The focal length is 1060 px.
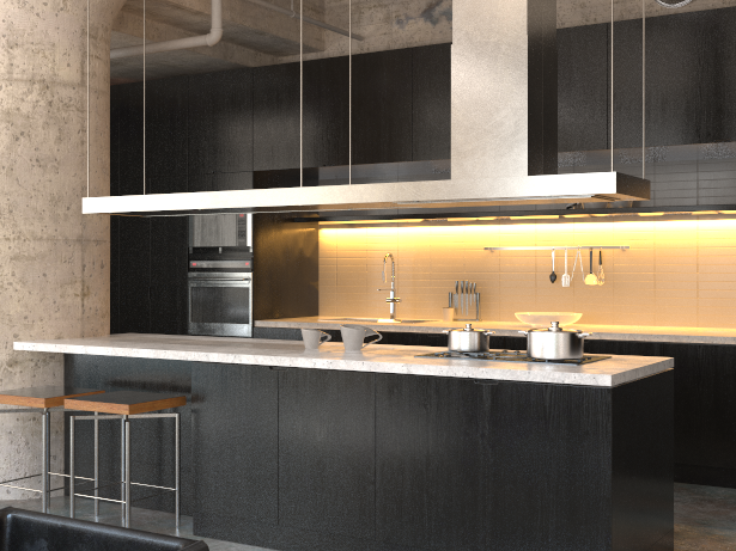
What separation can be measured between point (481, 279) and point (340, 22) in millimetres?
2639

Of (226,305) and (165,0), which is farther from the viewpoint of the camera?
(226,305)

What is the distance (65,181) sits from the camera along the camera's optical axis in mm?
6339

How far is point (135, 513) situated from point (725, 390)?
3705 millimetres

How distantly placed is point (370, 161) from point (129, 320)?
275 cm

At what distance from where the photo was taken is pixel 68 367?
6321mm

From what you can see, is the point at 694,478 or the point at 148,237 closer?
the point at 694,478

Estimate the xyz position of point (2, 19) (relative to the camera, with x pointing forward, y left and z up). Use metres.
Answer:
(6.18, 2.17, 1.52)

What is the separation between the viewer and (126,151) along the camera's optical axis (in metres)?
9.28

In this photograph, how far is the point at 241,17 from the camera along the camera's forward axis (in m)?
8.36

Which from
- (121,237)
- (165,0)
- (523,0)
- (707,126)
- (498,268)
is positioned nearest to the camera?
(523,0)

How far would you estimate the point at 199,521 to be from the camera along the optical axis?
542 cm

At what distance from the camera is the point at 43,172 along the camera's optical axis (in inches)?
246

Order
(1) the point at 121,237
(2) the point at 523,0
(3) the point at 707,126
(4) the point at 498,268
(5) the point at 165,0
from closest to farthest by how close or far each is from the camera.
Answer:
(2) the point at 523,0 → (3) the point at 707,126 → (5) the point at 165,0 → (4) the point at 498,268 → (1) the point at 121,237

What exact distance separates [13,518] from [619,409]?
2.59 meters

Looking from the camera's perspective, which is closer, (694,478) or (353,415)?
(353,415)

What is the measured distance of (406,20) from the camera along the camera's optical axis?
9043mm

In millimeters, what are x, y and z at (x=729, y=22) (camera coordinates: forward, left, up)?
(6780, -2256, 1589)

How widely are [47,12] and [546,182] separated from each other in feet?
10.9

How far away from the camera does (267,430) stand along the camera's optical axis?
17.0ft

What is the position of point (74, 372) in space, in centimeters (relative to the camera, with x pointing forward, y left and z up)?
(630, 176, -58)

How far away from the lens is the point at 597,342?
7.20 m

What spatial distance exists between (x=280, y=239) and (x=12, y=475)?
3416mm
